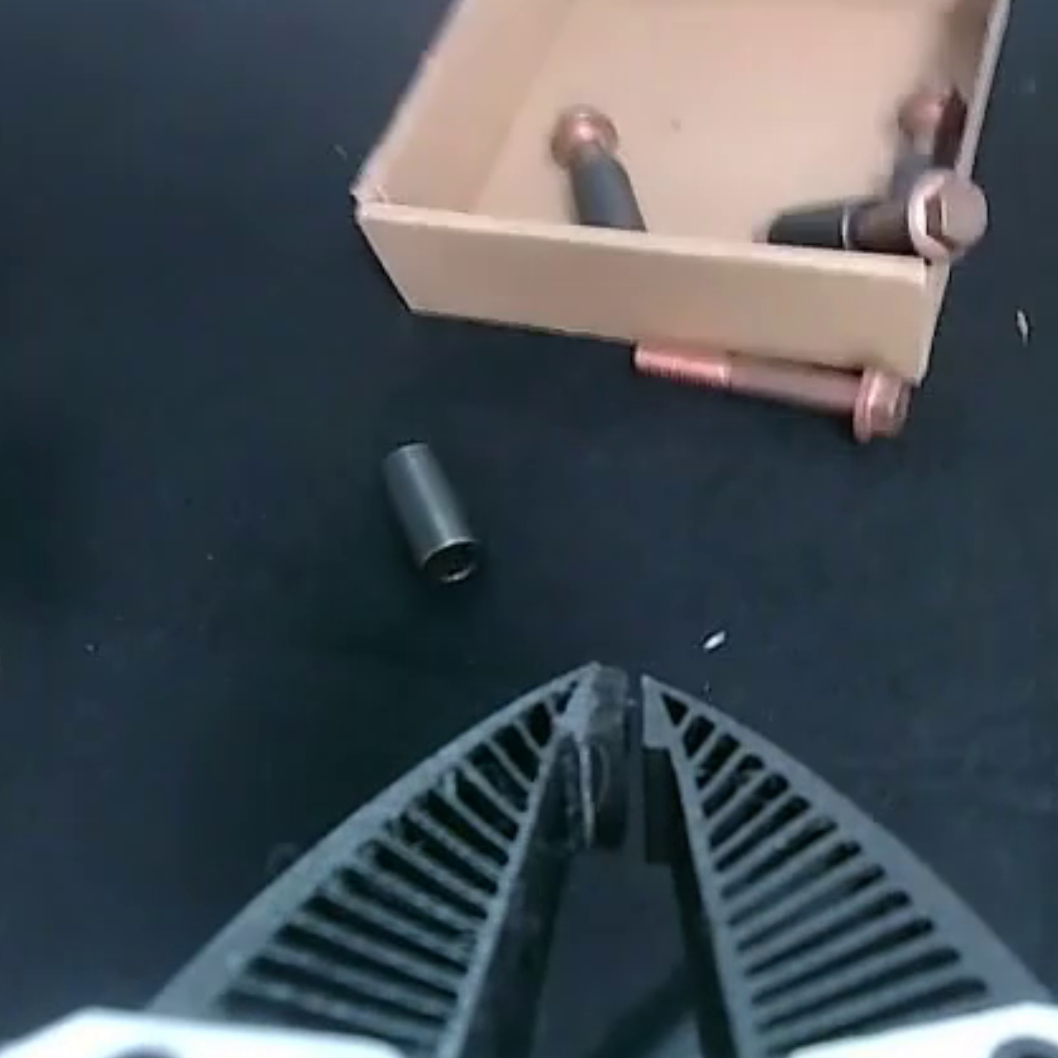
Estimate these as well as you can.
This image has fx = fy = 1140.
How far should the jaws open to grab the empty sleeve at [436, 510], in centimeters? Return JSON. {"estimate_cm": 1.5}
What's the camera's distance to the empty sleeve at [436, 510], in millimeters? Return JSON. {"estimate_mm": 276}
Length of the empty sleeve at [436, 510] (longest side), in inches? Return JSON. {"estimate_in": 1.4}
